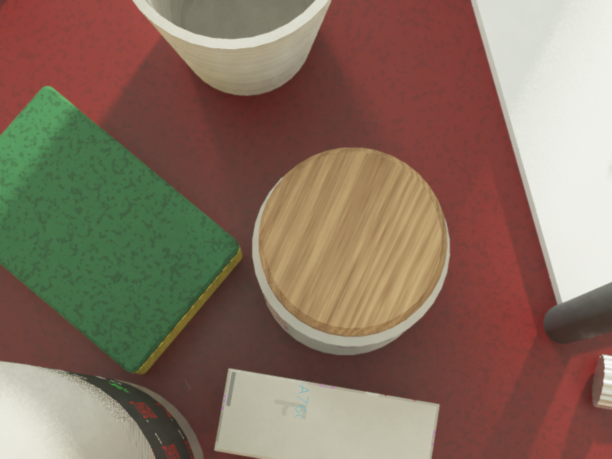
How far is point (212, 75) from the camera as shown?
18.93 inches

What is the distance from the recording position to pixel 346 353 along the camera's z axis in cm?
48.8

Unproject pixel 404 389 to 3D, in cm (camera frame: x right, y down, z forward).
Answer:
(3.7, 6.0, 50.8)

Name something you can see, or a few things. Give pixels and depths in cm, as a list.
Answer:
- box [320,421]: 42.3 cm

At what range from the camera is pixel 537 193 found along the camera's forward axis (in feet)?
1.666

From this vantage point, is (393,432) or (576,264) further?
(576,264)

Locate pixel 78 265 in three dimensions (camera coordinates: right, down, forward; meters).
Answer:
(-0.080, 0.013, 0.483)

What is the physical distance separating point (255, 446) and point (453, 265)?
128 mm

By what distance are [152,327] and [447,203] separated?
0.122 meters

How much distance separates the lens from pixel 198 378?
0.509 metres

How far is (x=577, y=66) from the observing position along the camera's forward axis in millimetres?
514

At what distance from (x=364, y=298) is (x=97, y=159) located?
0.410 ft

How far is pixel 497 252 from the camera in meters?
0.515

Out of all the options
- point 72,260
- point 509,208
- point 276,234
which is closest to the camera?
point 276,234

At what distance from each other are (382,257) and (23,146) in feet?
0.484

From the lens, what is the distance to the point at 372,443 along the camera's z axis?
42.2 cm

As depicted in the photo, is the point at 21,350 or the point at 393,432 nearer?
the point at 393,432

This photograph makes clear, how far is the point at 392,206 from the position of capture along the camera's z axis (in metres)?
0.422
